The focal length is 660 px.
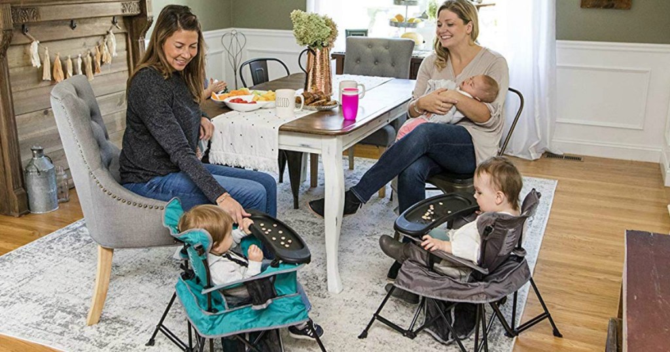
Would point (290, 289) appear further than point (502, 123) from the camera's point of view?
No

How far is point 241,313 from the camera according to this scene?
2.01 m

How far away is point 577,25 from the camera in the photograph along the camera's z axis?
484cm

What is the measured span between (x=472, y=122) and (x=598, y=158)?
7.99ft

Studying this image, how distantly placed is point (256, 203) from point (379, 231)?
113 cm

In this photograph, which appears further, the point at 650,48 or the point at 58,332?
the point at 650,48

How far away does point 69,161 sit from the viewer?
236 cm

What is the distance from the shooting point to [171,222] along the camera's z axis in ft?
7.04

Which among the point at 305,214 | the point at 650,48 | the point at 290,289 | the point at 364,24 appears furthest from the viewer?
the point at 364,24

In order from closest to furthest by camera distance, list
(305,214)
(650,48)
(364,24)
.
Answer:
(305,214), (650,48), (364,24)

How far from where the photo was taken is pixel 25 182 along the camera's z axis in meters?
3.61

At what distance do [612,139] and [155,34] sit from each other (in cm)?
379

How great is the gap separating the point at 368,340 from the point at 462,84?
4.11ft

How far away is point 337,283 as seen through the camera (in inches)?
109

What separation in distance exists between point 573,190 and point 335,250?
217 centimetres

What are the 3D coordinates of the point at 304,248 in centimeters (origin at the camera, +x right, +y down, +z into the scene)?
(-10, 23, 208)

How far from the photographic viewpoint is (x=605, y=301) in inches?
108

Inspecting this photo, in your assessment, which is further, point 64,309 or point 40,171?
point 40,171

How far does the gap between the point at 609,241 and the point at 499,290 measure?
1.48 m

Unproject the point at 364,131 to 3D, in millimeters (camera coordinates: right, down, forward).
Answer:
(126, -194, 2854)

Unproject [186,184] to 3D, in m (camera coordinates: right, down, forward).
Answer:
(-0.55, 0.03, 2.45)

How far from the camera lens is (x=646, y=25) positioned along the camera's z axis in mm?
4664

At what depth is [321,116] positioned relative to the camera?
111 inches
